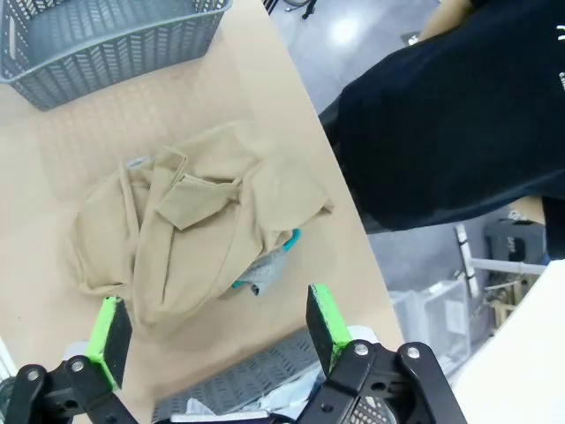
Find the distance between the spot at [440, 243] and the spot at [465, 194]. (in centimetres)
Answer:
I get 144.4 cm.
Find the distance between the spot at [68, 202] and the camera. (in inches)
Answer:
14.5 in.
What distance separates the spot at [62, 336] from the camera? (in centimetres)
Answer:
Estimated at 35.0 cm.
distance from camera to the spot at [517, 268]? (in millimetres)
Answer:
1413 mm, roughly.
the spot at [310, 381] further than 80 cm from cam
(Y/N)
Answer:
N
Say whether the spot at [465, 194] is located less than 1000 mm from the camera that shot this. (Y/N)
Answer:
Y
